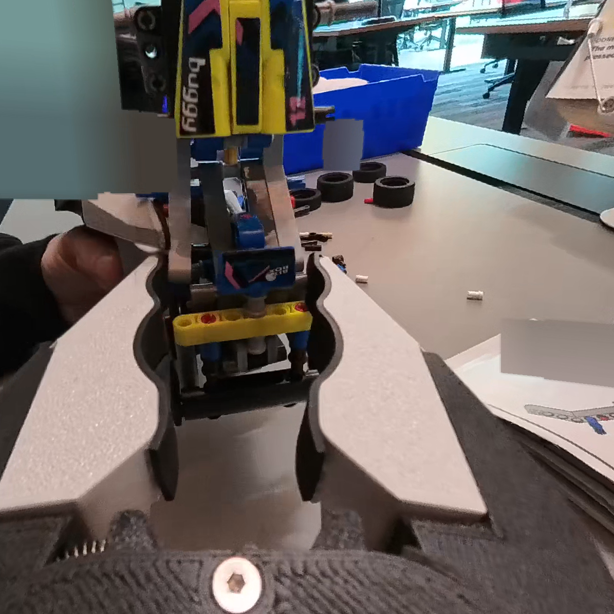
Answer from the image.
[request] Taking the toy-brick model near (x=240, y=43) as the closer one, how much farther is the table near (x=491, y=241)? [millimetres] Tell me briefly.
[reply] About 305 mm.
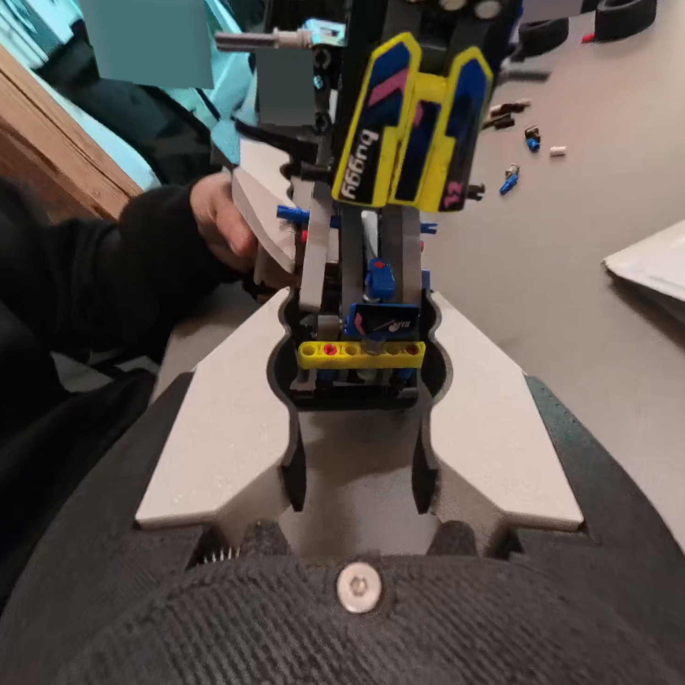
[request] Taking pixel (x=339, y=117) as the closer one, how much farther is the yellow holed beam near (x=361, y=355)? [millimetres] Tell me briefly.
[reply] About 29 mm.
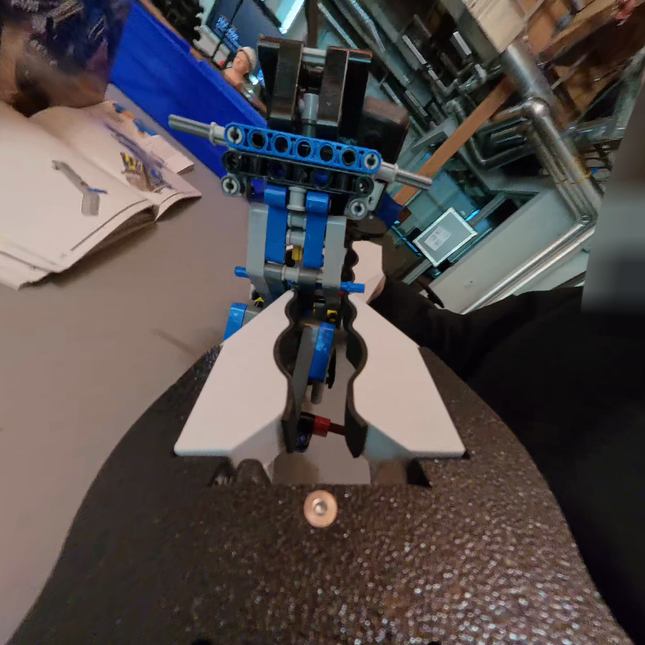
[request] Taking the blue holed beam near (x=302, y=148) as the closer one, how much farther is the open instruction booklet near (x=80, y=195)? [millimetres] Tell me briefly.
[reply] About 64 mm.
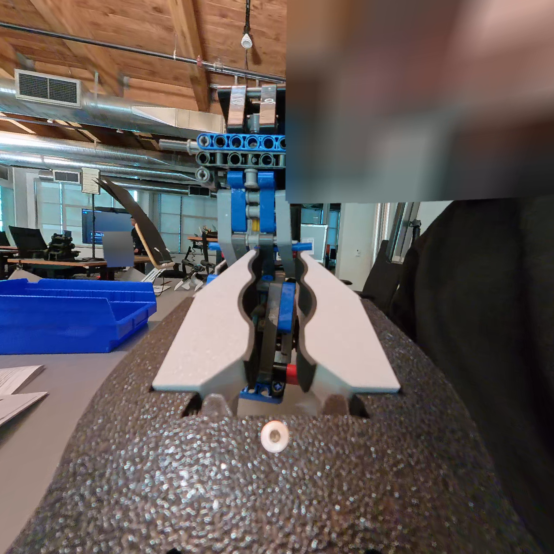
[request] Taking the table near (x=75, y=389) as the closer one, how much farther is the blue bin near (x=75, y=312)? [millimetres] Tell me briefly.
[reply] About 84 mm.
